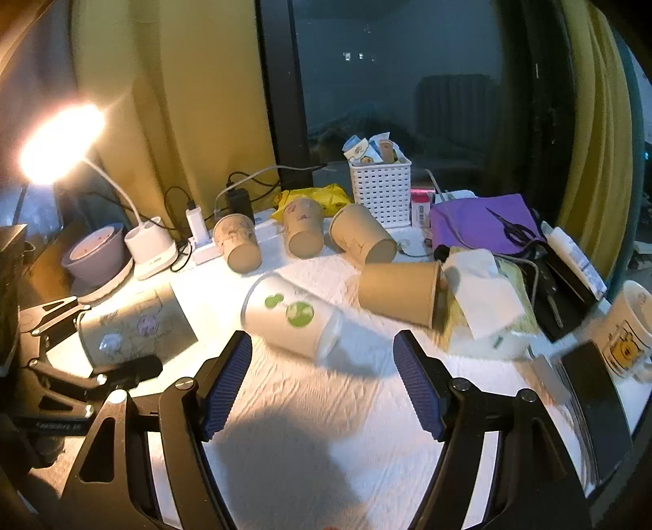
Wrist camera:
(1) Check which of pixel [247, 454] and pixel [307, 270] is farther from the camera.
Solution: pixel [307, 270]
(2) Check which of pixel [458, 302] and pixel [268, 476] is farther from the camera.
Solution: pixel [458, 302]
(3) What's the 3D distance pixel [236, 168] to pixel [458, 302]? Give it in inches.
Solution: 16.3 in
